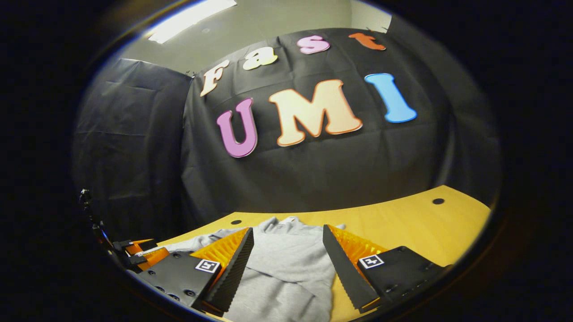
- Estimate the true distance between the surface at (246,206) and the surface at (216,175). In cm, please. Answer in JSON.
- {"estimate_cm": 29.4}
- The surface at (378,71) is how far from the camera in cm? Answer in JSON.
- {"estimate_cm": 43.4}
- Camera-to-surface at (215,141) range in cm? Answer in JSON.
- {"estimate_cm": 79.1}
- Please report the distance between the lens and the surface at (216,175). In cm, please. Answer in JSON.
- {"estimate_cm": 81.3}
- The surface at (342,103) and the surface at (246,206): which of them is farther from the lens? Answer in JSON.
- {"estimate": "surface at (246,206)"}
